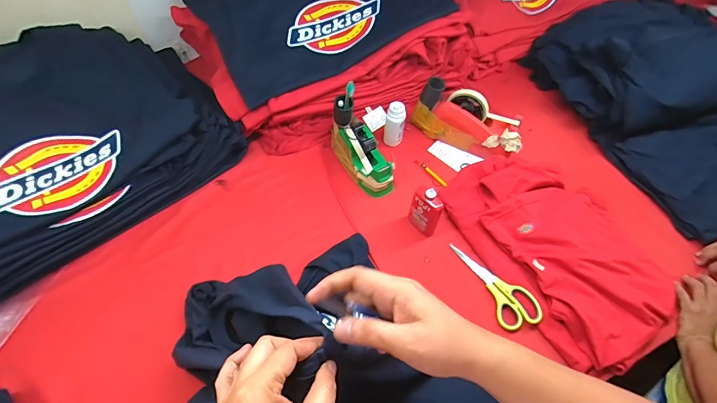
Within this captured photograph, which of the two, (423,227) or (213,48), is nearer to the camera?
(423,227)

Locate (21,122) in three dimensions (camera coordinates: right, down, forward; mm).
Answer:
(-580, -137, 649)

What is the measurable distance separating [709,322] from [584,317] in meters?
0.229

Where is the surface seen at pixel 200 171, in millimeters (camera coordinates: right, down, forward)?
(-318, -61, 756)

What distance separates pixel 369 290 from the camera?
0.339m

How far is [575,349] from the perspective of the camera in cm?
60.0

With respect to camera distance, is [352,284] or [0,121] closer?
[352,284]

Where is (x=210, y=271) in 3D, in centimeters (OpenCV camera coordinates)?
(-26.3, 12.4, 66.6)

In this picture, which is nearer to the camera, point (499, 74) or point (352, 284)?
point (352, 284)

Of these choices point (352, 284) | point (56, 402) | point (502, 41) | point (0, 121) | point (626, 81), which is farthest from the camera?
point (502, 41)

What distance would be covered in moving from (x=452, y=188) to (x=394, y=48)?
0.322 metres

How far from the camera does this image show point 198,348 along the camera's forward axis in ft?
1.657

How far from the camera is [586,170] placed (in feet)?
2.567

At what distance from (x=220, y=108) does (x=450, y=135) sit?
0.487 metres

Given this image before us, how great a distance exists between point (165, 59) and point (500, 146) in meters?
0.797

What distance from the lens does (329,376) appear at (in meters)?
0.315

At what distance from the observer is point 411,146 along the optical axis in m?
0.839

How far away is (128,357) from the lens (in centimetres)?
59.2

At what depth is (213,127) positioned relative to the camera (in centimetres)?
72.3

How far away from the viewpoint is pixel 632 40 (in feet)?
2.803

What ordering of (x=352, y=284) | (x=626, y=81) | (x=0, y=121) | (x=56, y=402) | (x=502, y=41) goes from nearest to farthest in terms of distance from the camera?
(x=352, y=284), (x=56, y=402), (x=0, y=121), (x=626, y=81), (x=502, y=41)

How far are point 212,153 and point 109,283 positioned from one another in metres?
0.292

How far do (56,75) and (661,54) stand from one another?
126.1 centimetres
